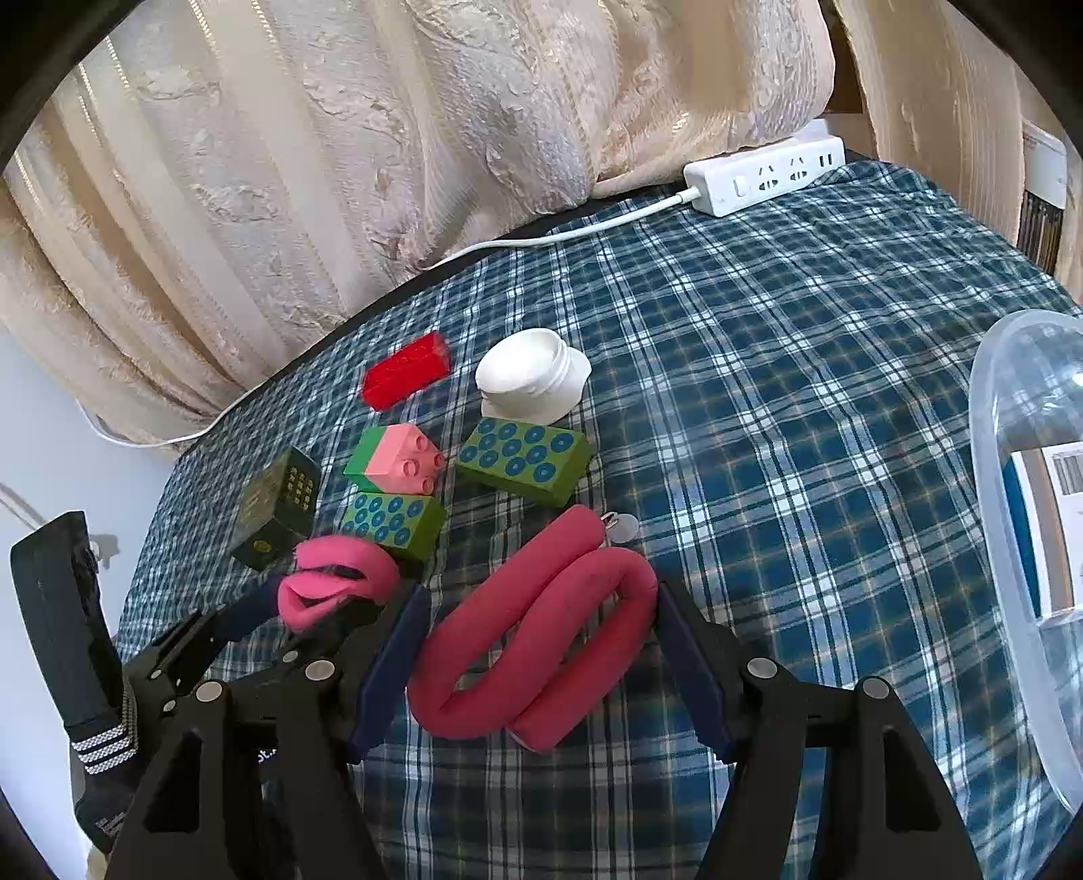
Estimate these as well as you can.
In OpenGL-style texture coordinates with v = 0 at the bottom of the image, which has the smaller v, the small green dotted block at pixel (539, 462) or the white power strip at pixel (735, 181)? The small green dotted block.
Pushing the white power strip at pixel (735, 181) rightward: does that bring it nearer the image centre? No.
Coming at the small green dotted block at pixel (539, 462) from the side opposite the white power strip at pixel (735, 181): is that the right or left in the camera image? Left.
